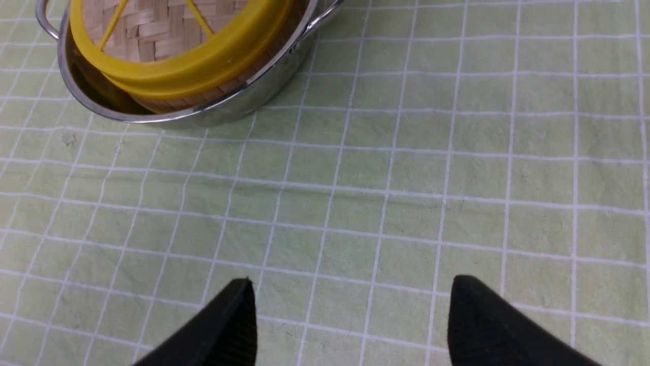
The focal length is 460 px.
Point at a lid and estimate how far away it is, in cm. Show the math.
Location: (168, 47)
Endpoints: (79, 49), (266, 49)
Size in the image = 266 − 79 = 187 px
Real size ≈ 16.8 cm
Depth = focal length × real size / size in the image = 460 × 16.8 / 187 = 41.3 cm
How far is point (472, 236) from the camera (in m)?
0.361
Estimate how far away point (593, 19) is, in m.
0.404
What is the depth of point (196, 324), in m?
0.092
